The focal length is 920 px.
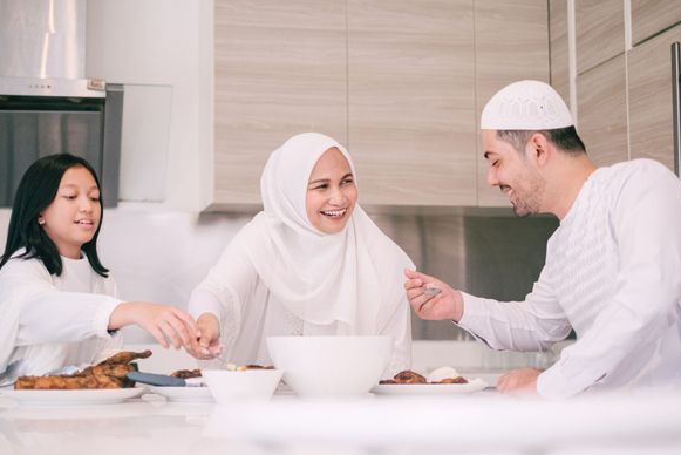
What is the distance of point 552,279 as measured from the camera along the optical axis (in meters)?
2.07

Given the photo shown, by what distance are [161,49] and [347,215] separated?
1823 mm

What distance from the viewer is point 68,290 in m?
2.12

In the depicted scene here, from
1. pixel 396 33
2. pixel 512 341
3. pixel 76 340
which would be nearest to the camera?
pixel 76 340

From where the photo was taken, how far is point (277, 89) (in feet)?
11.9

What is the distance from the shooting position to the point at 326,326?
235 centimetres

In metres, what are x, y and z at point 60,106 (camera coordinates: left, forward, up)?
(1.07, 3.54, 0.46)

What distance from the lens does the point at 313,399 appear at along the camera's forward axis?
1.39 meters

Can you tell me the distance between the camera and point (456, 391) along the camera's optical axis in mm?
1478

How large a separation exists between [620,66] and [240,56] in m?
1.44

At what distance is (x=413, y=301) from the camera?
2.03 metres

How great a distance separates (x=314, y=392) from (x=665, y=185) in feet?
2.43

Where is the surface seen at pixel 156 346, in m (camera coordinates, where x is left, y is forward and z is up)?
(0.74, 3.74, -0.48)

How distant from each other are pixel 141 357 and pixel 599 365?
33.1 inches

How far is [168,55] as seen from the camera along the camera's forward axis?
3.91 meters

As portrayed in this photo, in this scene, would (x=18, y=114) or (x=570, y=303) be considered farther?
(x=18, y=114)

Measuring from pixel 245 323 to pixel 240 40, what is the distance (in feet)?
5.16

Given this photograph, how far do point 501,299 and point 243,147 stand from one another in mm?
1335

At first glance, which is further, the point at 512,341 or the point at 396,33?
the point at 396,33

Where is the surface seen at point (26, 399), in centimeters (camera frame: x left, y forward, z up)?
(48, 142, -26)

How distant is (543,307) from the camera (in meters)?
2.10

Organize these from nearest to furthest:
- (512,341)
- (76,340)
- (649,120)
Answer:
(76,340), (512,341), (649,120)

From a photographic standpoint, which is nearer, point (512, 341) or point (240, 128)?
point (512, 341)
